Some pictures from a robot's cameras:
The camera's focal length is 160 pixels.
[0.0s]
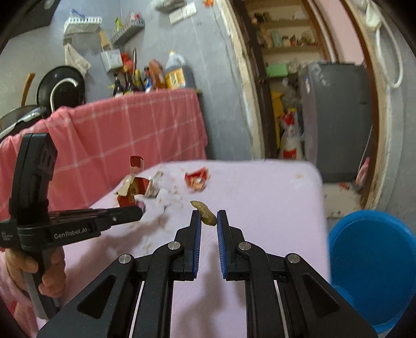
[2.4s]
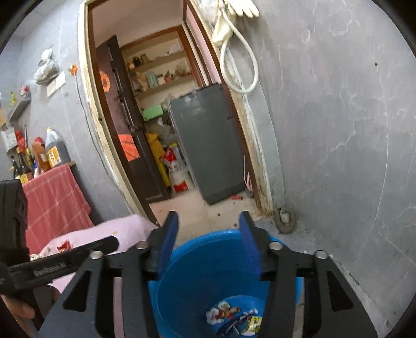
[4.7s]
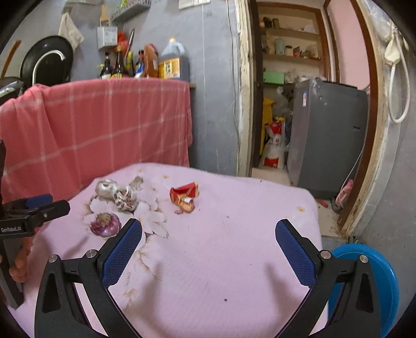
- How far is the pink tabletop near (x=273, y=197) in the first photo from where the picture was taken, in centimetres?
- Looks like 21.0 cm.
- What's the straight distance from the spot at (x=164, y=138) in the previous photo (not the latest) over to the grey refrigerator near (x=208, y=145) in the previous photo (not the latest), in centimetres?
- Around 75.6 cm, point to point.
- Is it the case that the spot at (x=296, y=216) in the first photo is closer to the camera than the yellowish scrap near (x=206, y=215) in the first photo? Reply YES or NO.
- NO
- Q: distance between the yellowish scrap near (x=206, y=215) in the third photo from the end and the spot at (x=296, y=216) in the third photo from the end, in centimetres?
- Just about 11.7 cm.
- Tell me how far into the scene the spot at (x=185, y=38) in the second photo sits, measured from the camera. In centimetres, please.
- The depth is 149.5 cm.
